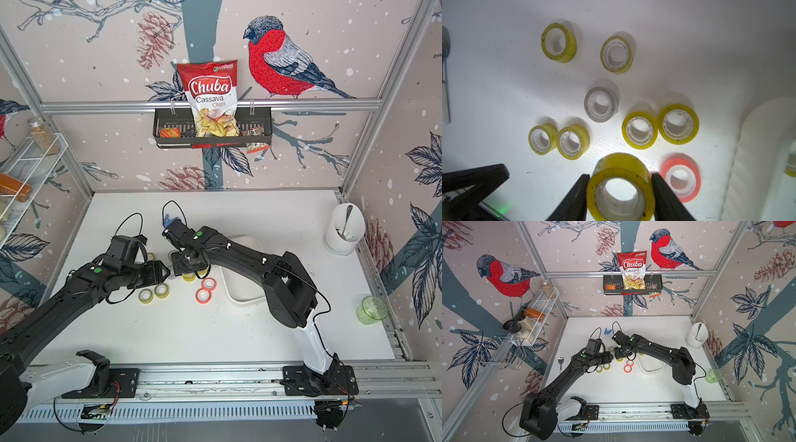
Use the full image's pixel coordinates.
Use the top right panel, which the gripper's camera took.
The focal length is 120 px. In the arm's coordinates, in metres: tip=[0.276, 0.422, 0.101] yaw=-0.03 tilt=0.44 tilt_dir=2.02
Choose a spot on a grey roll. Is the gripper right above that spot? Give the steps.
Grey roll: pixel (601, 104)
Going straight down, the gripper lands at: (631, 144)
Gap right in the picture ≈ -0.047 m
Gap up in the picture ≈ 0.052 m
Picture right, in the arm's axes = (cos(yaw), sin(yaw)) = (cos(-0.03), sin(-0.03)) = (1.000, -0.030)
Picture up, in the arm's axes = (-sin(yaw), cos(yaw)) = (0.030, 1.000)
Move = gap right × picture right + gap up × picture up = -0.047 × (1.000, -0.030) + 0.052 × (0.030, 1.000) = (-0.045, 0.053) m
Target = tip + move = (0.276, 0.422) + (-0.045, 0.053) = (0.231, 0.475) m
Distance to move = √((-0.045)² + 0.053²) = 0.070 m
Lined up (within 0.02 m)? 0.070 ≥ 0.02, so no
